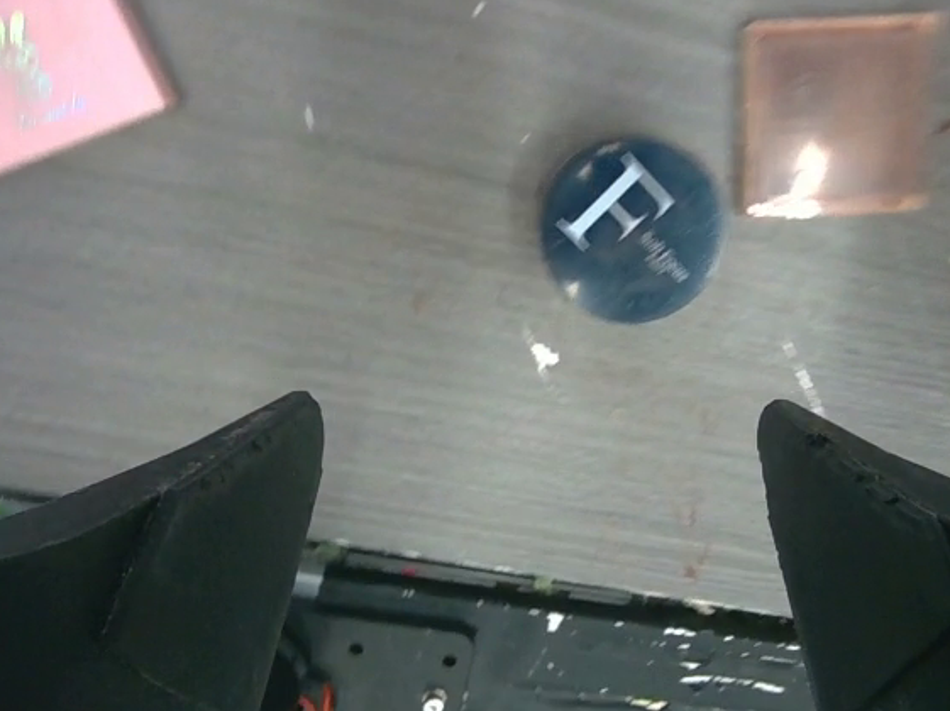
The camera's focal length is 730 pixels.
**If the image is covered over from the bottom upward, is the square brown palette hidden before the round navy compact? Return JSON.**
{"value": "no"}

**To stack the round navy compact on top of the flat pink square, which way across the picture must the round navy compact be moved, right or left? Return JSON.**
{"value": "left"}

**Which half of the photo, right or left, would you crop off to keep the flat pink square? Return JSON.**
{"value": "right"}

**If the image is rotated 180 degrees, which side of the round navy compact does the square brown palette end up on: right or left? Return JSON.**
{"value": "left"}

